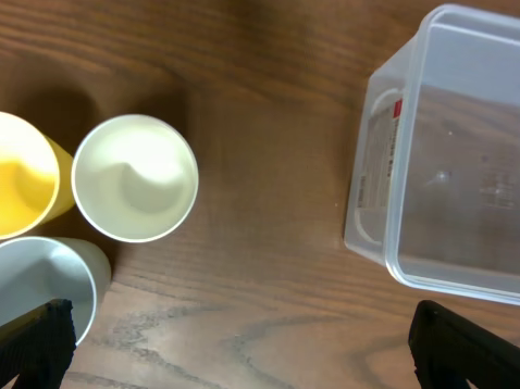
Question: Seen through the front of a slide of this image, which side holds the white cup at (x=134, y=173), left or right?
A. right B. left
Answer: B. left

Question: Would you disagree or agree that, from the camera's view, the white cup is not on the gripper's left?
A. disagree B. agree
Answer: A. disagree

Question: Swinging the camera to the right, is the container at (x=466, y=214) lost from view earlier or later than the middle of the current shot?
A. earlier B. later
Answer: B. later

